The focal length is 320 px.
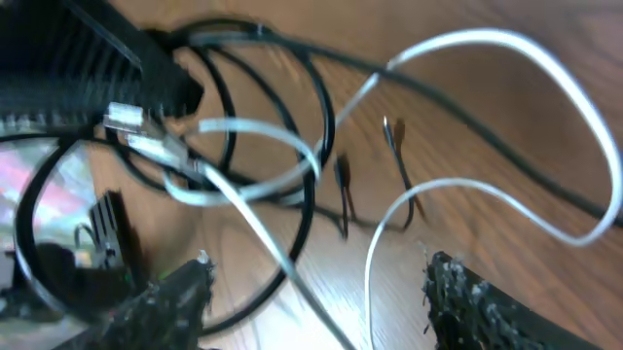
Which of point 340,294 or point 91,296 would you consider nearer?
point 340,294

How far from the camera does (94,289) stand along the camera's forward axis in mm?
436

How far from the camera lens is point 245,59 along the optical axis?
55.3cm

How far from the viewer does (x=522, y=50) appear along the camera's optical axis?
1.067 ft

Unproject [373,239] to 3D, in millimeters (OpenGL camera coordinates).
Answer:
(70, -72, -343)

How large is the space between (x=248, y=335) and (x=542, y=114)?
0.398 meters

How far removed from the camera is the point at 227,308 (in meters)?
0.403

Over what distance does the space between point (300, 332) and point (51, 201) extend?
3.171 ft

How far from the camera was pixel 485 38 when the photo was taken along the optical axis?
352mm

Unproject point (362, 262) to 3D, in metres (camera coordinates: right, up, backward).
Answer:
(0.058, -0.096, -0.341)

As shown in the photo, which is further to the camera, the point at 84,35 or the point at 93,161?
the point at 93,161

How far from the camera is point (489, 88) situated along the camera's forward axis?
1.107 feet

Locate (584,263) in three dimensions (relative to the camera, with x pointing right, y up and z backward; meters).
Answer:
(0.224, -0.074, -0.254)

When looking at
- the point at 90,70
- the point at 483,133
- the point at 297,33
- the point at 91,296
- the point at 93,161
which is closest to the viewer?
the point at 90,70

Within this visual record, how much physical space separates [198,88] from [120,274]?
458mm

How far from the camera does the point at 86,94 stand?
11.0 cm

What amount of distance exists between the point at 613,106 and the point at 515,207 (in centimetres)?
12.3

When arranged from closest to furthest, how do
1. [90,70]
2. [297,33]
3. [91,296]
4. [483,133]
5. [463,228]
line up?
[90,70] < [463,228] < [483,133] < [91,296] < [297,33]

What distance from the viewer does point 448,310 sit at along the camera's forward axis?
0.260 ft

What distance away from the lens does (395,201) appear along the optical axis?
1.134 feet

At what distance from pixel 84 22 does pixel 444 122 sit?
13.00 inches

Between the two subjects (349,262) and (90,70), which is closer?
(90,70)

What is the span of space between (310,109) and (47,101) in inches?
14.02
